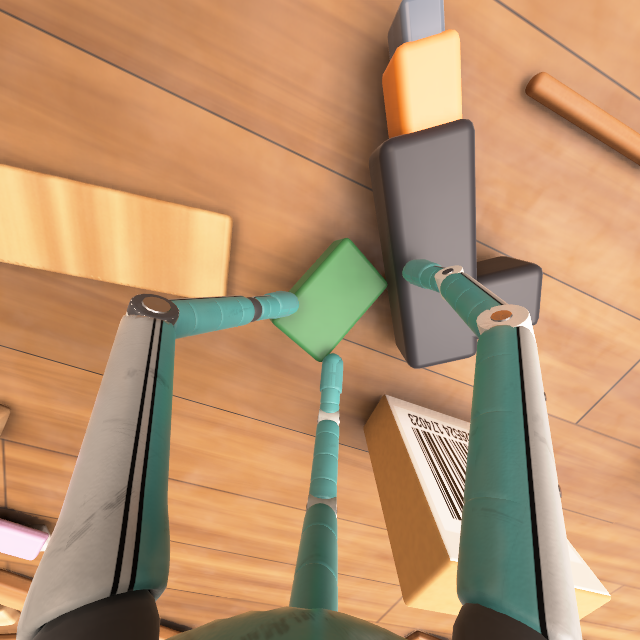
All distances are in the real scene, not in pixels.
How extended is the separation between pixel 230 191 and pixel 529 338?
199 mm

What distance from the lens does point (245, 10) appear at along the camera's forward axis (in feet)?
0.51

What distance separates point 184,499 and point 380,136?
426 mm

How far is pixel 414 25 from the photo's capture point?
5.25 inches

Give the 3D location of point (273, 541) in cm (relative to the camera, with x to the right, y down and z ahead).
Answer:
(-6.3, 30.2, 36.0)

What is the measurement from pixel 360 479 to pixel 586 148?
368 mm

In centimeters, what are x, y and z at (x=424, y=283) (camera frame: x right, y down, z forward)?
(5.7, -2.0, 14.5)

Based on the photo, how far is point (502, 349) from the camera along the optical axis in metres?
0.07

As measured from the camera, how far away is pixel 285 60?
16.6 cm

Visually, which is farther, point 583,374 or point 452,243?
point 583,374

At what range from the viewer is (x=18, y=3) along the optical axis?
153 mm

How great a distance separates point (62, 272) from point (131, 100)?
5.27 inches

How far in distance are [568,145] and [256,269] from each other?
0.804ft

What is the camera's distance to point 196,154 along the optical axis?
18.4 centimetres

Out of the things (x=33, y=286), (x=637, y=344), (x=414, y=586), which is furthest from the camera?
(x=637, y=344)

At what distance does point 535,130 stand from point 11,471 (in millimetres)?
590

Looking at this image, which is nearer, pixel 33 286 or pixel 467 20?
pixel 467 20

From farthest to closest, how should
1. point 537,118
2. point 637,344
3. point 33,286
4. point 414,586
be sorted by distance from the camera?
1. point 637,344
2. point 33,286
3. point 537,118
4. point 414,586

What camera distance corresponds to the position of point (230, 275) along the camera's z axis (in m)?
0.22

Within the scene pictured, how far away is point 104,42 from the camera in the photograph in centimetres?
16.0

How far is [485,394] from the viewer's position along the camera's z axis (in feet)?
0.21

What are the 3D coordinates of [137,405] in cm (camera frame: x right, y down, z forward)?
(-3.9, 1.8, 5.7)

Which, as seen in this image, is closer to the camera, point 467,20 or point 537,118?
point 467,20
